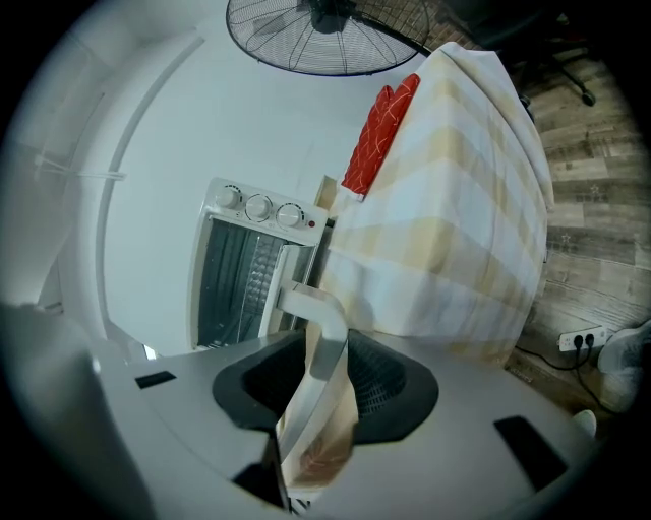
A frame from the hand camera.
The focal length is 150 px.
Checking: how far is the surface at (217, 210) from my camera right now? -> About 254 mm
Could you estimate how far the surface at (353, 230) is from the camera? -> About 200 mm
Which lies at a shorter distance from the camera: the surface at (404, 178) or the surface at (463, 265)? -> The surface at (463, 265)
